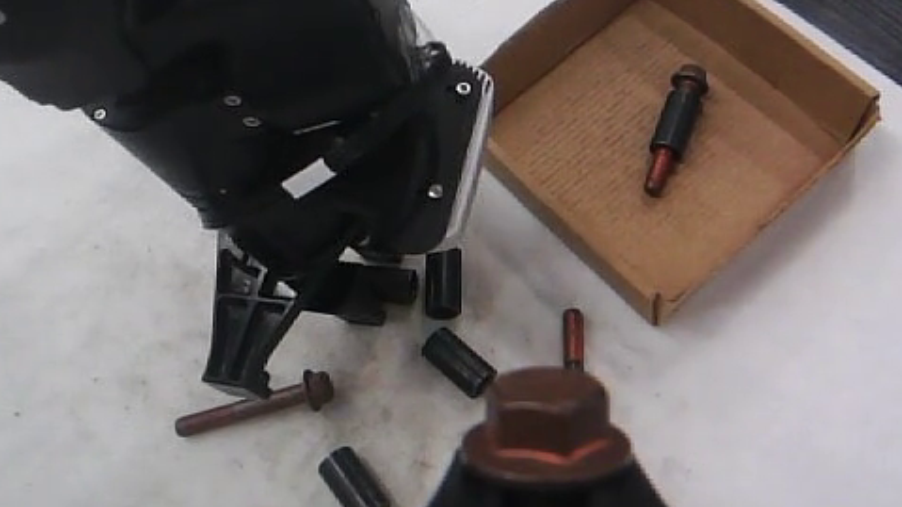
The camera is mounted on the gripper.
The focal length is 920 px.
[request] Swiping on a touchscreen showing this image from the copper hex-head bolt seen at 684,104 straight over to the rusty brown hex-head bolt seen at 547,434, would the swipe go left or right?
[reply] left
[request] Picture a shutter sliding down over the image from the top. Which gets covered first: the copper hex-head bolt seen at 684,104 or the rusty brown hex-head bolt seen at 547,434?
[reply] the copper hex-head bolt
